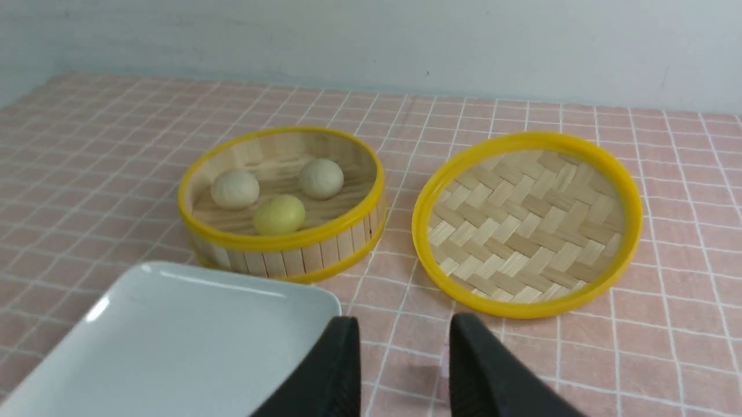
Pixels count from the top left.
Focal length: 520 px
object width the lid at (526,216) (metres) ... 0.221
depth reading for the lid at (526,216) (metres) ... 0.557
